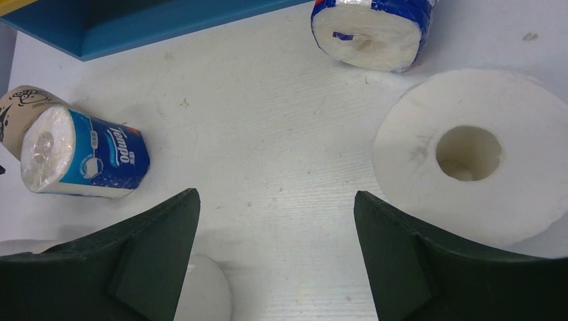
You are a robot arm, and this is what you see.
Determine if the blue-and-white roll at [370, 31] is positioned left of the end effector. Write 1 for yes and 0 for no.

0

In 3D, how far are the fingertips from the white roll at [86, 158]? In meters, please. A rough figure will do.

I estimate 0.30 meters.

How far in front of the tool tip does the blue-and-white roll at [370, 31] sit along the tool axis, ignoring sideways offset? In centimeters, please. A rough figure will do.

Around 16 centimeters forward.

